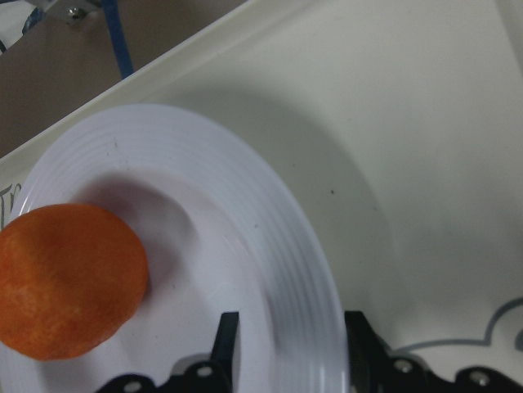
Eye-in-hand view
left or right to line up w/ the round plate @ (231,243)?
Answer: Left, I think.
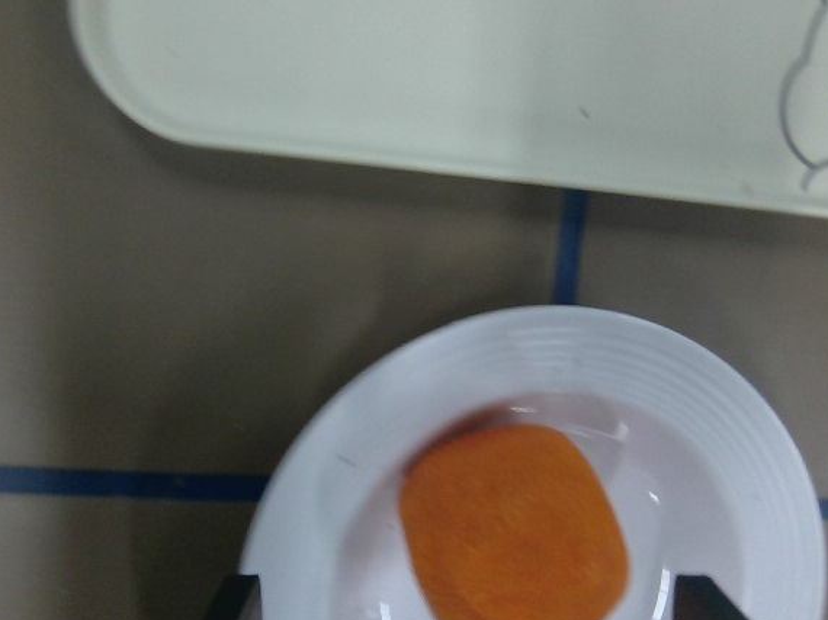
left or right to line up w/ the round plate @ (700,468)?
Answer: Right, I think.
